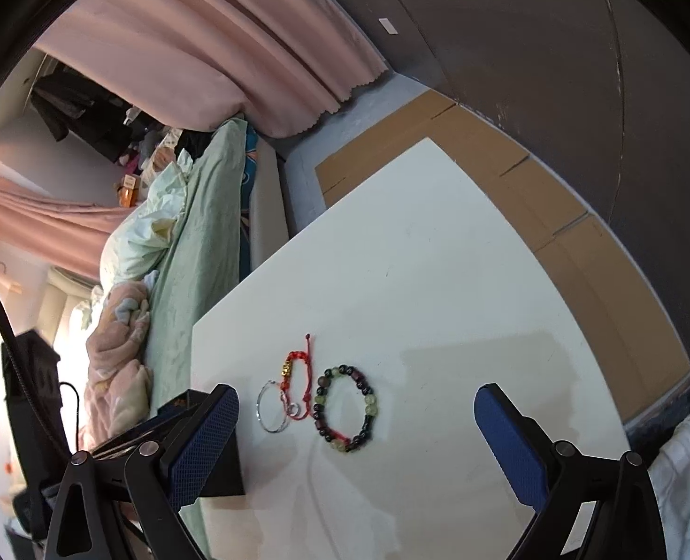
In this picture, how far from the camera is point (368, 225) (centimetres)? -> 27.5
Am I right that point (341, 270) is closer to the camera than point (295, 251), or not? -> yep
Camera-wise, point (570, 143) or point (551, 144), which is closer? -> point (570, 143)
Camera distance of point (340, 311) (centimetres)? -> 25.3
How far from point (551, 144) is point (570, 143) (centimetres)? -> 8.7
